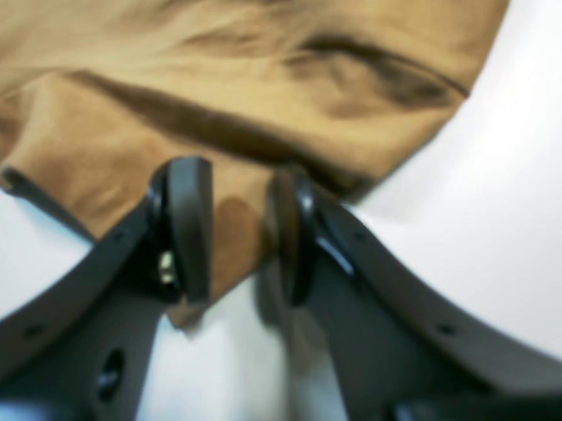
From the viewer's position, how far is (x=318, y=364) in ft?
0.354

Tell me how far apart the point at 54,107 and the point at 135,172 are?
39 mm

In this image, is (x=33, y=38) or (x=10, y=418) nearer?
(x=10, y=418)

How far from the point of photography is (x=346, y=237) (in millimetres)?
78

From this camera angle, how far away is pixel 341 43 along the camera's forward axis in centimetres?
10.1

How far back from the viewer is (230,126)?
10.9 centimetres

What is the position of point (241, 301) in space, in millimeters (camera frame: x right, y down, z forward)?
(-13, 30, 112)

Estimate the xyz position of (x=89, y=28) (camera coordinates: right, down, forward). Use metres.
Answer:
(-0.075, -0.071, 0.128)

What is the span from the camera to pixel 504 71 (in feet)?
0.360

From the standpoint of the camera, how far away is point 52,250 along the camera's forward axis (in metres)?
0.131

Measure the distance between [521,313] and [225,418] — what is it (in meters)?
0.090

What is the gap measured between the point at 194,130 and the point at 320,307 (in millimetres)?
70

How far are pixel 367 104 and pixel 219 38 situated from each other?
0.054 meters

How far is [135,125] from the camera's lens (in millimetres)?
117

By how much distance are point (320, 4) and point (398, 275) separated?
0.275 feet

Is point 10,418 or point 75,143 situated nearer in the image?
point 10,418

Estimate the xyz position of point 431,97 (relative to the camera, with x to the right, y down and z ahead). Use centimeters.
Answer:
(4.1, -3.1, 10.1)

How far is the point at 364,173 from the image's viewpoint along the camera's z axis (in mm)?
101

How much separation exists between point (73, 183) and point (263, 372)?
0.295 ft

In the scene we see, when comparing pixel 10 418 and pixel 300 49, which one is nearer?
pixel 10 418

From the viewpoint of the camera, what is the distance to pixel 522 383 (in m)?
0.047
